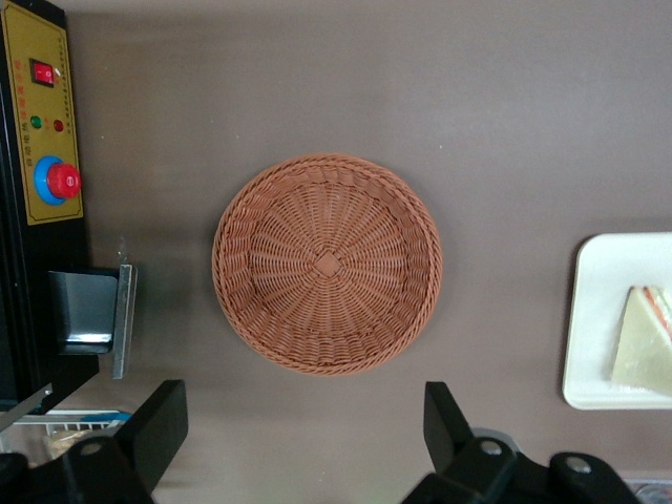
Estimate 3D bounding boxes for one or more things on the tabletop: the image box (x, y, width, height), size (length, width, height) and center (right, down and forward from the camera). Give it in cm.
1. round wicker basket: [212, 153, 230, 222]; [28.1, 28.1, 5.9]; [-1.2, 1.8, 54.3] cm

